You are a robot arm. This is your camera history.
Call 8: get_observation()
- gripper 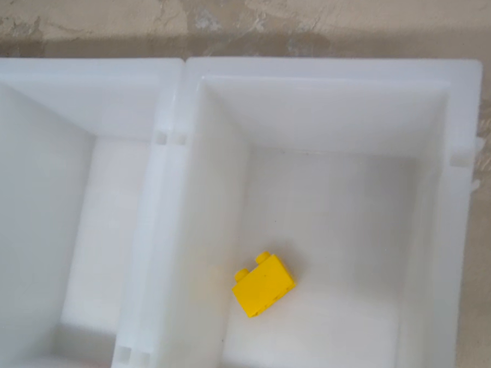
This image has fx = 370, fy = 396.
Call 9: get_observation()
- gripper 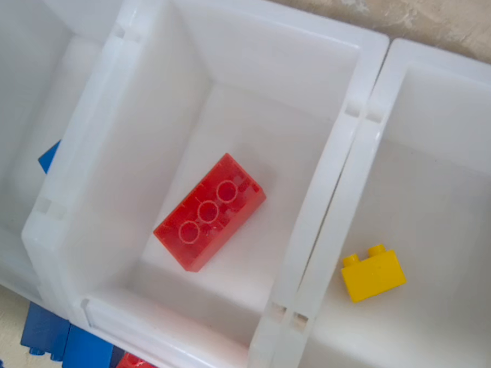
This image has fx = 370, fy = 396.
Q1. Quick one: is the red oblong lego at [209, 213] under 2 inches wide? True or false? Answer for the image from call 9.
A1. true

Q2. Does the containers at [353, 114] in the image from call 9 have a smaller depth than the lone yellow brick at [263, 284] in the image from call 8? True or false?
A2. true

